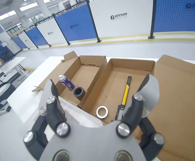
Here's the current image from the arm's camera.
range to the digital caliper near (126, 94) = 0.36 m
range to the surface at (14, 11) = 3.72 m
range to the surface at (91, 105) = 0.37 m
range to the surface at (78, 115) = 0.36 m
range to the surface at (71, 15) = 2.25 m
